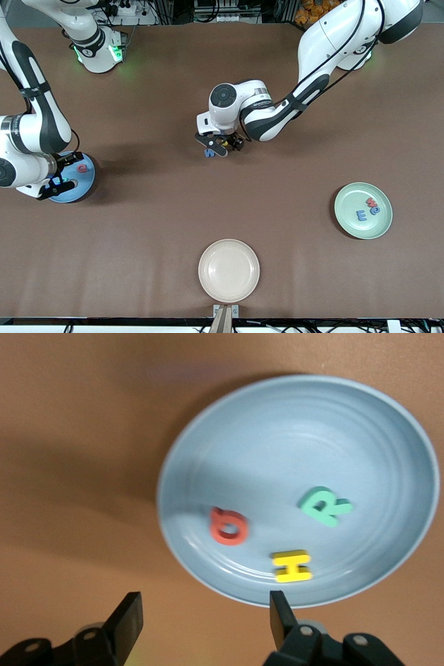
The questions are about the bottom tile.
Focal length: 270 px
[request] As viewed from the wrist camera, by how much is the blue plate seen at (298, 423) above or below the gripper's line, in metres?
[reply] Moving 0.109 metres up aligns it.
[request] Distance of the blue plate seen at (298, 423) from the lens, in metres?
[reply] Close to 0.180 metres.
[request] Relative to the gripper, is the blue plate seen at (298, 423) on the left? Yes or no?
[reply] No
